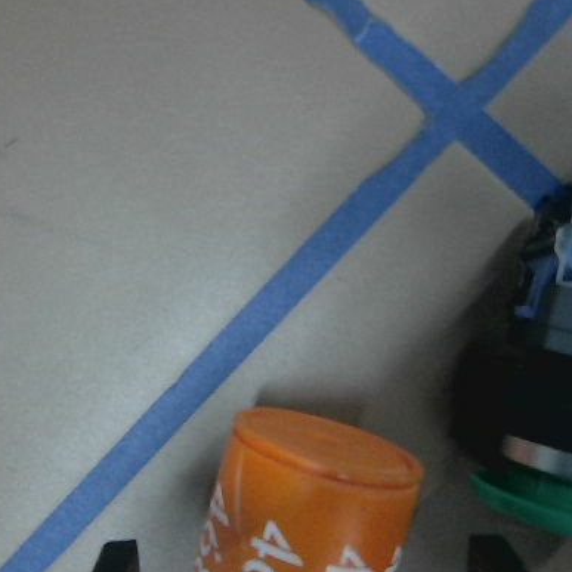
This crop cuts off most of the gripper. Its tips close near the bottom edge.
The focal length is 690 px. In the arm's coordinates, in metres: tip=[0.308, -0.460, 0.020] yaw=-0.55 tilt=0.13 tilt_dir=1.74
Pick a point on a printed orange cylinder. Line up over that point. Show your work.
Printed orange cylinder: at (317, 495)
Spot straight below the gripper: (299, 566)
Error right in the picture ≈ 0.004 m
Error up in the picture ≈ 0.022 m
Picture right, in the arm's axes = (cos(yaw), sin(yaw)) = (cos(-0.55), sin(-0.55)) = (0.853, -0.523)
Picture up, in the arm's axes = (-sin(yaw), cos(yaw)) = (0.523, 0.853)
Move = error right · picture right + error up · picture up = 0.004 · (0.853, -0.523) + 0.022 · (0.523, 0.853) = (0.015, 0.017) m
New position = tip + move = (0.308, -0.460) + (0.015, 0.017) = (0.323, -0.443) m
Distance to move = √(0.015² + 0.017²) = 0.023 m
Already lined up (within 0.02 m)? 0.023 ≥ 0.02, so no
